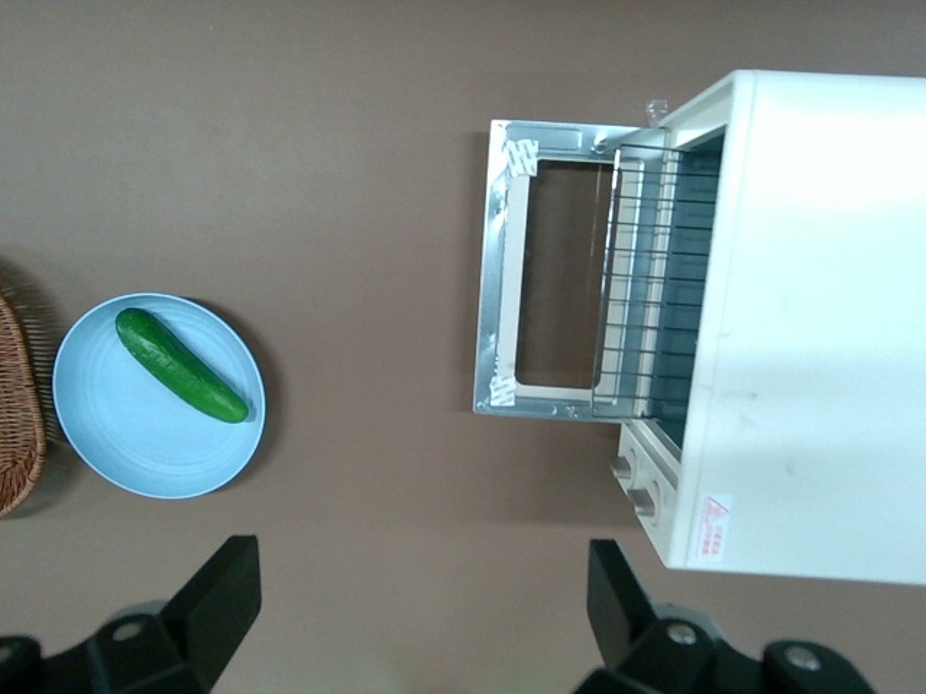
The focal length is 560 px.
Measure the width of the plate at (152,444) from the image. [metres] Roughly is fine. About 0.22 m, judging by the image.
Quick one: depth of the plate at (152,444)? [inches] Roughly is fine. Close to 24 in.
